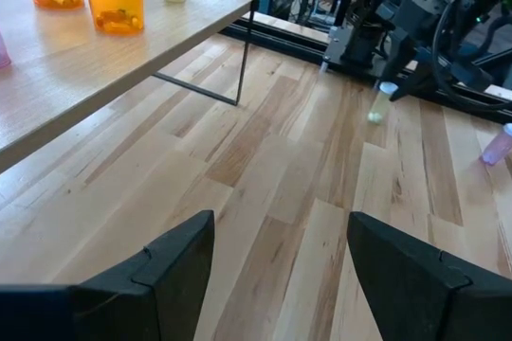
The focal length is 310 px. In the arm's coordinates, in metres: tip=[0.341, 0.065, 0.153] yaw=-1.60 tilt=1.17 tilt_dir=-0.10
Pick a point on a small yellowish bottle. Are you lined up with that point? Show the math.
Small yellowish bottle: pixel (377, 107)
Spot straight below the gripper: below the picture
Error right in the picture ≈ 0.202 m
Error up in the picture ≈ 0.358 m
Picture right, in the arm's axes = (cos(yaw), sin(yaw)) = (cos(-1.60), sin(-1.60)) = (-0.029, -1.000)
Picture up, in the arm's axes = (-sin(yaw), cos(yaw)) = (1.000, -0.029)
Move = error right × picture right + error up × picture up = 0.202 × (-0.029, -1.000) + 0.358 × (1.000, -0.029) = (0.352, -0.212) m
New position = tip + move = (0.341, 0.065) + (0.352, -0.212) = (0.693, -0.147) m
Distance to move = √(0.352² + (-0.212)²) = 0.411 m
Lined up (within 0.02 m)? 0.411 ≥ 0.02, so no
